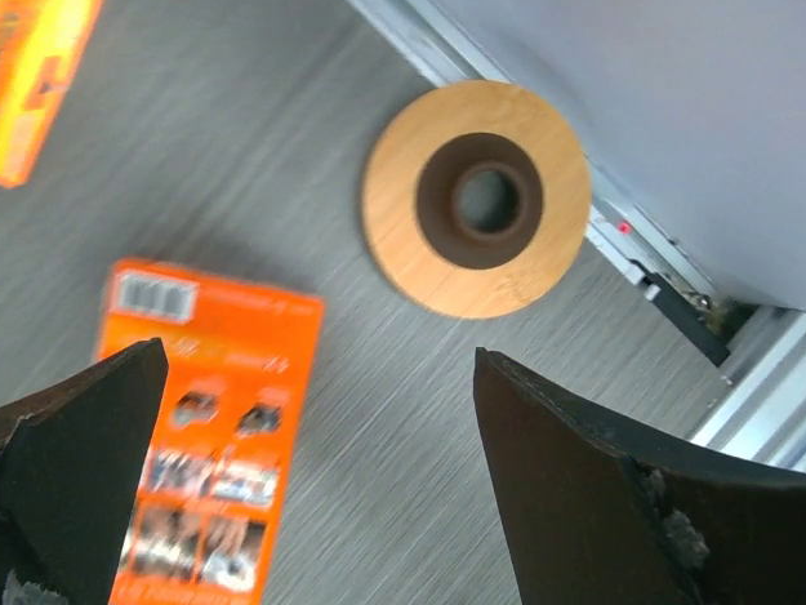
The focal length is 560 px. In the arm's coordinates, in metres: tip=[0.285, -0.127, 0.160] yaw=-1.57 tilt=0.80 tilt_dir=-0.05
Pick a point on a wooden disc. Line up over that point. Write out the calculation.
Wooden disc: at (477, 127)
Where the gripper would land: (305, 311)
Error right in the picture ~ 0.086 m
Error up in the picture ~ 0.092 m
Picture right, in the arm's axes = (cos(yaw), sin(yaw)) = (cos(-1.57), sin(-1.57)) = (0.001, -1.000)
Picture up, in the arm's axes = (-sin(yaw), cos(yaw)) = (1.000, 0.001)
Move = error right * picture right + error up * picture up = 0.086 * (0.001, -1.000) + 0.092 * (1.000, 0.001) = (0.092, -0.086) m
Target = tip + move = (0.285, -0.127) + (0.092, -0.086) = (0.377, -0.213) m
Distance to move = sqrt(0.092**2 + (-0.086)**2) = 0.126 m
Lined up already (within 0.02 m)? 0.126 >= 0.02, so no
